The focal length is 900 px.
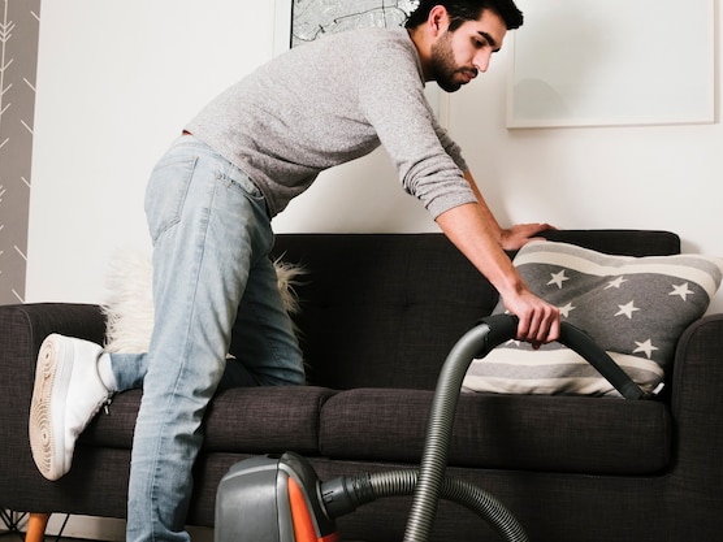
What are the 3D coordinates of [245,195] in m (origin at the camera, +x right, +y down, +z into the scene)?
(-0.24, -0.16, 1.85)

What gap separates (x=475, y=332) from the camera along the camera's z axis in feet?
4.30

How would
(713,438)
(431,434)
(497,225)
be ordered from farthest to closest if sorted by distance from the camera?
(497,225), (713,438), (431,434)

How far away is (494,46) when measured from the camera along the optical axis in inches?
79.0

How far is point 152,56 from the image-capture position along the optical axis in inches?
117

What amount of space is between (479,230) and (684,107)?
1.19 meters

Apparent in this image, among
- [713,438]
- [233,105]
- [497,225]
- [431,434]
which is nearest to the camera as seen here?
[431,434]

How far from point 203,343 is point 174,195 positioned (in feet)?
1.03

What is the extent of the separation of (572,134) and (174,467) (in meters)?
1.47

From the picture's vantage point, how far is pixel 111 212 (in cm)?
297

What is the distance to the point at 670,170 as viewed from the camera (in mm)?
2455

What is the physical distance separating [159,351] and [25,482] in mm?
531

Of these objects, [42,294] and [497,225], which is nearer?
[497,225]

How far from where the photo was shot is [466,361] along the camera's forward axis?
1.28m

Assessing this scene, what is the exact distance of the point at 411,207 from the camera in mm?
2681

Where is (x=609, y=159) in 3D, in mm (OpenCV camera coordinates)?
(694, -313, 2508)

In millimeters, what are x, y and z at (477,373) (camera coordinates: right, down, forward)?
(252, 222, 1939)

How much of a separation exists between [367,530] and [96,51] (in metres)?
2.04

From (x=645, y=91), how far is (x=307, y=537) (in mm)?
1789

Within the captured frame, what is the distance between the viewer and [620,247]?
225cm

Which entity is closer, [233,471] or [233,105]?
[233,471]

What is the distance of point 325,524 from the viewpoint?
1.18 metres

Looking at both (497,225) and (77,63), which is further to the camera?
(77,63)
